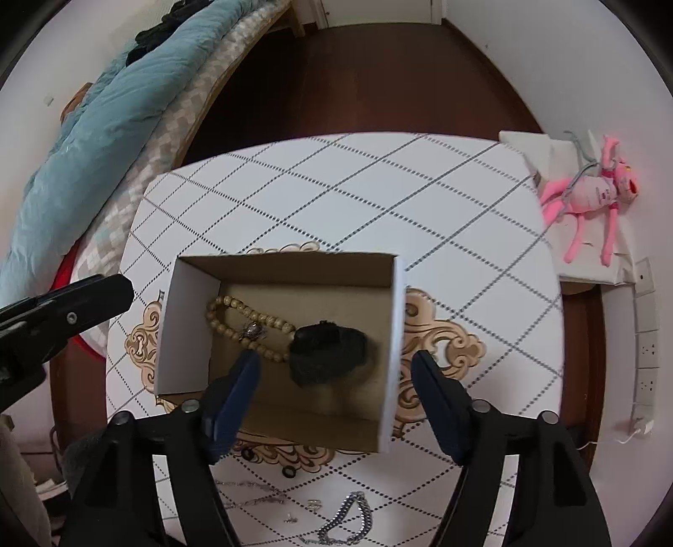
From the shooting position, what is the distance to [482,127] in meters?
0.756

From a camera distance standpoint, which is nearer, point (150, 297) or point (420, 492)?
point (420, 492)

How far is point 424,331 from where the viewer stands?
0.204 m

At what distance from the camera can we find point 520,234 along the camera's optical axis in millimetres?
205

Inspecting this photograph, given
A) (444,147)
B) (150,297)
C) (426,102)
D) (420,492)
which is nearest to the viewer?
(420,492)

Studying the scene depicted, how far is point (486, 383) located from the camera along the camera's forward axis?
7.13 inches

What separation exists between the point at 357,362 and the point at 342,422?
0.164 ft

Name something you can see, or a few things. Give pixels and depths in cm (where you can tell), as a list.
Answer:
- table (337, 189): 25.4 cm
- ornate gold-rimmed tray (442, 341): 19.9 cm
- silver chain bracelet (349, 522)
- blue duvet (105, 138)
- pink plush toy (589, 197)
- open cardboard box (185, 320): 19.8 cm

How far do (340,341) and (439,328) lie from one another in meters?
0.084

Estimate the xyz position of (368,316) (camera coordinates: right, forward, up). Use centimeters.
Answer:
(2.8, 21.4, -2.5)

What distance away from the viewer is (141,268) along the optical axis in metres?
0.286

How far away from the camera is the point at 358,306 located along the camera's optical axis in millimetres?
218

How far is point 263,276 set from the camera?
0.217 meters

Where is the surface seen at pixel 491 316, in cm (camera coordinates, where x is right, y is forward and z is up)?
(13.6, 19.4, -2.7)

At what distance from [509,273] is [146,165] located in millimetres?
588

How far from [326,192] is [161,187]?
279mm

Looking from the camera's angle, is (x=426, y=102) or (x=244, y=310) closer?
(x=244, y=310)

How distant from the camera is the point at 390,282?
19.8 cm
